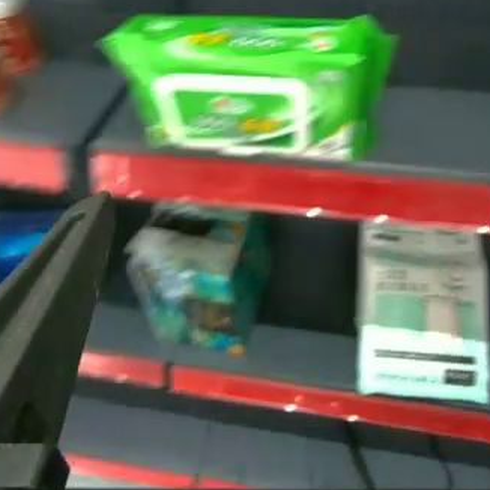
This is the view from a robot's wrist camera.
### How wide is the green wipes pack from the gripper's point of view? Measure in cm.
10.7 cm

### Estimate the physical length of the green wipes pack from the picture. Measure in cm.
19.3 cm

